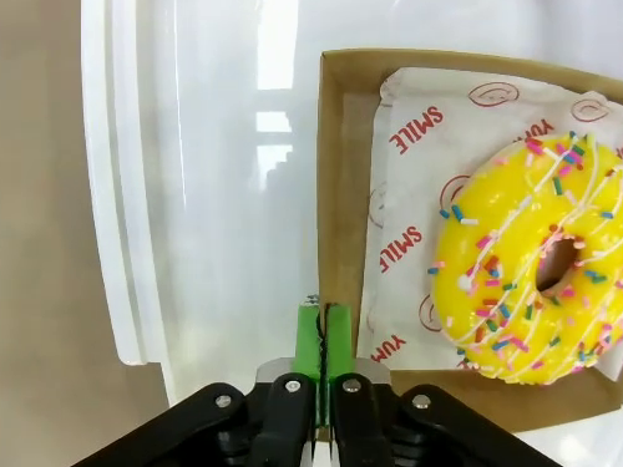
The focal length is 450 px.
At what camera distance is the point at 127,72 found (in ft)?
0.439

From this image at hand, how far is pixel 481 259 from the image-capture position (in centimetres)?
13.3

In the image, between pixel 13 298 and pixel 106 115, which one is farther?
pixel 13 298

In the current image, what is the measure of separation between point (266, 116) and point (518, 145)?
87 mm

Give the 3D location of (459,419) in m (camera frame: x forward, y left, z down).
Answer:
(0.095, -0.034, 0.043)

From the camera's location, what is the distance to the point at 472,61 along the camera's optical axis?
0.128 metres

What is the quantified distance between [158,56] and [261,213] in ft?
0.222

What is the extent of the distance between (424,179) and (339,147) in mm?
33

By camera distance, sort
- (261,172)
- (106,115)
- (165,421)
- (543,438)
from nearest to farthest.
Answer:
1. (165,421)
2. (106,115)
3. (261,172)
4. (543,438)

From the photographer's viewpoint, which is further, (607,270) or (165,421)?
(607,270)

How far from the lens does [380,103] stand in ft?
0.495

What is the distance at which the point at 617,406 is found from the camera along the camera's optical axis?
154mm

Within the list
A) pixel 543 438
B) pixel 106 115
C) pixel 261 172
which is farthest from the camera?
pixel 543 438

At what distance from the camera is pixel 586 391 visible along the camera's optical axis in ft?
0.528

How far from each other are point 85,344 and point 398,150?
6.25 inches

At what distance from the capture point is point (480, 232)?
133 mm

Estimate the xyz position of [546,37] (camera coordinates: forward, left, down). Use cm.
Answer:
(14.4, -8.9, -7.4)

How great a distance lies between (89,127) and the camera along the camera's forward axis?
0.437 ft

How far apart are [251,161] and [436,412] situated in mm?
104

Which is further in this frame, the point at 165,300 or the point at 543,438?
the point at 543,438

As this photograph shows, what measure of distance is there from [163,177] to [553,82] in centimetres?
14.3

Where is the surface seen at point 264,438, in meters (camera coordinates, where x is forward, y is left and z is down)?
(0.089, 0.010, 0.044)

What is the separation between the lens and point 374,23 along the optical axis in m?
0.144
